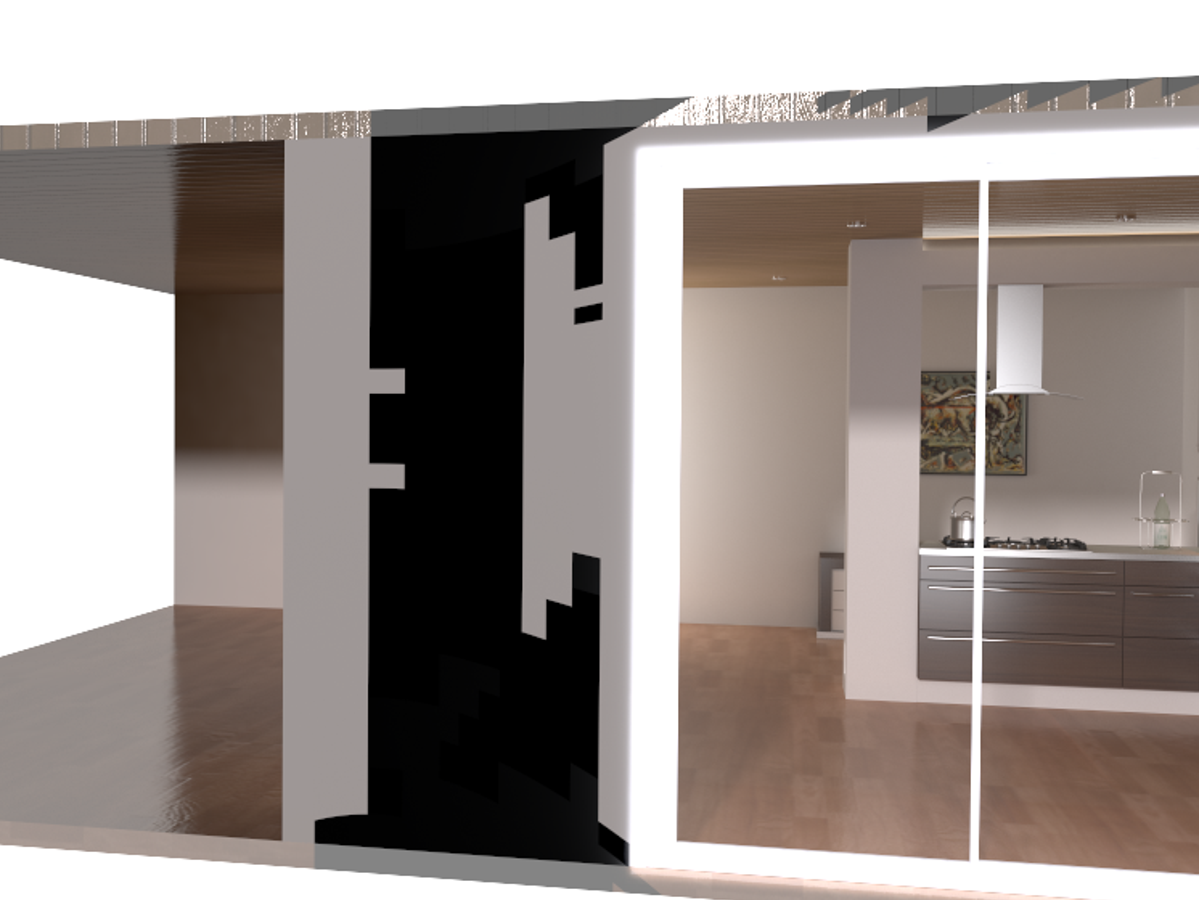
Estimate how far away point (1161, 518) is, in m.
8.258
